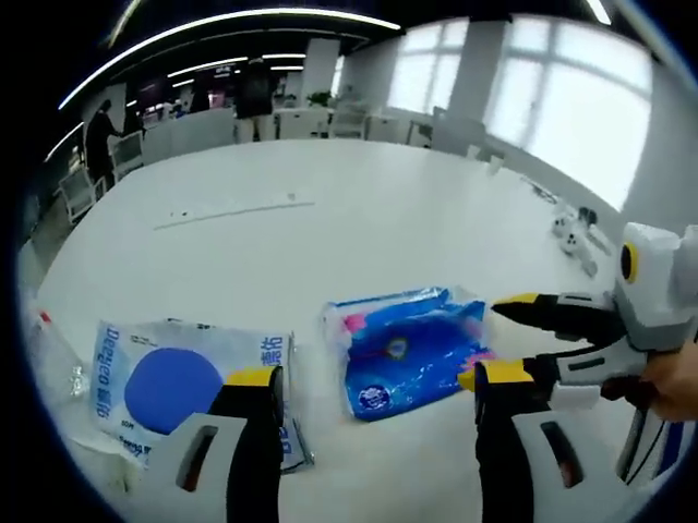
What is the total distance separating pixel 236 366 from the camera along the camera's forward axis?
0.14 metres

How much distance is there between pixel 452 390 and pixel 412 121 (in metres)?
3.22

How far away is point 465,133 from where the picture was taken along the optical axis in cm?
111.4

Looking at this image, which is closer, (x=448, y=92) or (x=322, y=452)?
(x=322, y=452)

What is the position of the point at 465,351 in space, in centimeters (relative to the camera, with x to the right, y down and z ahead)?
(8.2, 7.3, 18.3)

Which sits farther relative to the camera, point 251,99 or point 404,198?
point 251,99

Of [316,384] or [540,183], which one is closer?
[316,384]

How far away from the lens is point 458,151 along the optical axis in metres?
1.14

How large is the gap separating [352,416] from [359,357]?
4.5 centimetres

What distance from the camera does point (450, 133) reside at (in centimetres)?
108.9

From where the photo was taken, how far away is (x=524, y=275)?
0.31 metres

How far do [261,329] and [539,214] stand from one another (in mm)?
810

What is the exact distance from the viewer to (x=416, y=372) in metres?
0.17

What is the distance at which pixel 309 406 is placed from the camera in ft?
0.46

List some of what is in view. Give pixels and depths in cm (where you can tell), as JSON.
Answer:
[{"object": "round white table", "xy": [360, 229], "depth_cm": 32.2}, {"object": "large blue circle", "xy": [179, 381]}]

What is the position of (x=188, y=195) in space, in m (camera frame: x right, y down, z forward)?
(-0.370, -0.147, 0.341)

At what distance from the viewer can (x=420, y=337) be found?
177 mm

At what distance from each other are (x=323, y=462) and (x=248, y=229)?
11.30 inches
